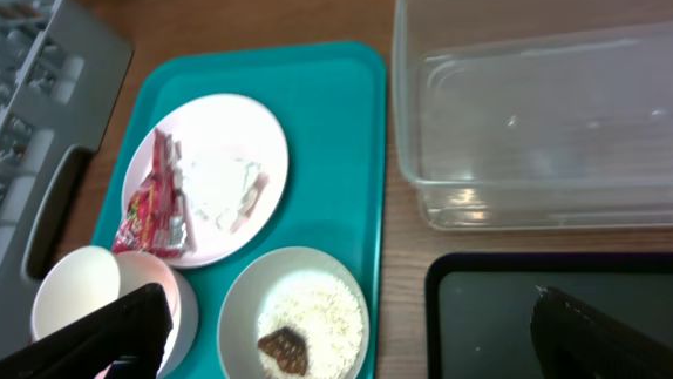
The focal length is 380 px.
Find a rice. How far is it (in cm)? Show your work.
Position in the image: (311, 303)
Edges: (258, 325), (362, 325)
Size in pixels = 362 − 258 = 104 px
Real size ≈ 8.8 cm
Depth = focal length × real size ÷ size in pixels = 380 × 8.8 ÷ 104 = 32.2 cm
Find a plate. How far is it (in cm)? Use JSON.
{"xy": [225, 122], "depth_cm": 41.8}
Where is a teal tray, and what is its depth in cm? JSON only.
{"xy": [317, 81], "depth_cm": 42.7}
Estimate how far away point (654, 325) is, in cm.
27.3
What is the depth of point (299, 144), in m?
0.401
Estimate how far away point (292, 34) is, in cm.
46.6
